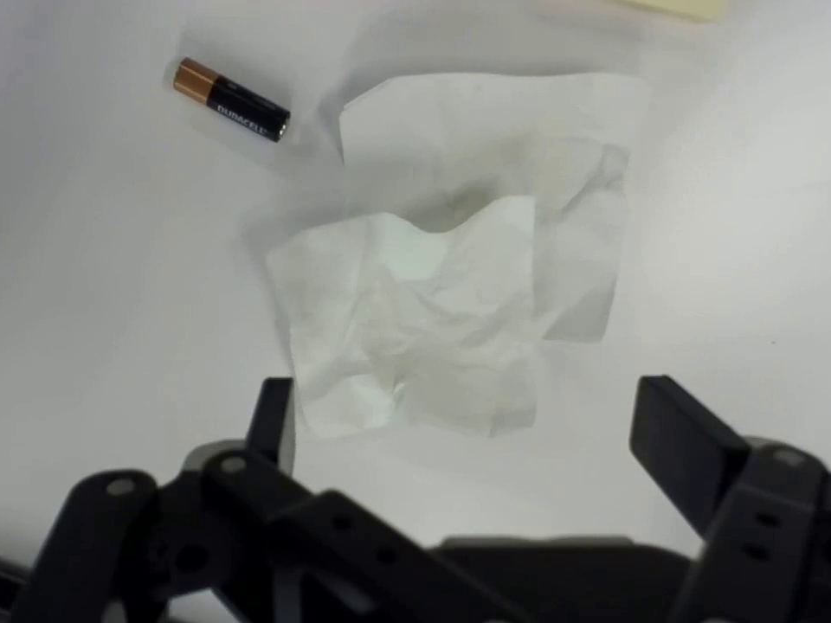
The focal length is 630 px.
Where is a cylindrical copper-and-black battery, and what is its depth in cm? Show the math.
Pixel: (249, 109)
Opposite edges: (176, 70), (284, 128)
Span in pixels = sqrt((284 - 176)^2 + (128 - 70)^2) = 123 px
True span ≈ 4.8 cm
Distance from the camera = focal length * true span / span in pixels = 630 * 4.8 / 123 = 24.6 cm
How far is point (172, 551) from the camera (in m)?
0.112
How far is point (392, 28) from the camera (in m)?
0.253
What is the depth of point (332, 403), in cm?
31.6
